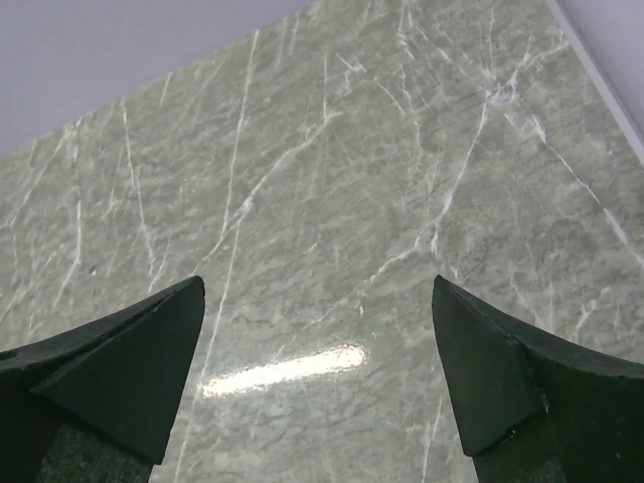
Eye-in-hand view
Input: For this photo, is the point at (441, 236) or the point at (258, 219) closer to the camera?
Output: the point at (441, 236)
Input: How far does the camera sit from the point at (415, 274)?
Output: about 36.1 centimeters
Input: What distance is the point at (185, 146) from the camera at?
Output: about 52.6 centimeters
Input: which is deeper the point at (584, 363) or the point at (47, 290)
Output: the point at (47, 290)
